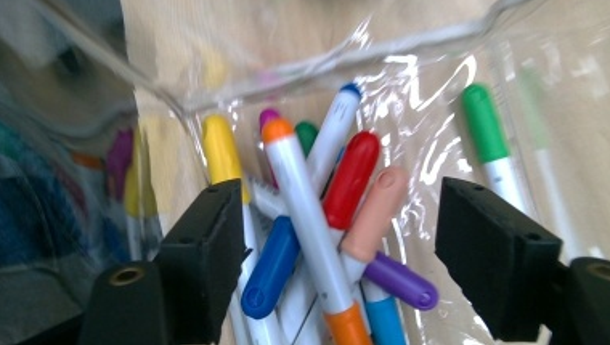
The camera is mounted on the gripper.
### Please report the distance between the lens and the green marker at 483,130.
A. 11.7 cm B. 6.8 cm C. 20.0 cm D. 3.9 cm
C.

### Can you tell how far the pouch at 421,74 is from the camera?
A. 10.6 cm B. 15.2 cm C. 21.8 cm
C.

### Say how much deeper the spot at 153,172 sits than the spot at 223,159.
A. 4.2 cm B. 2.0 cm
A.

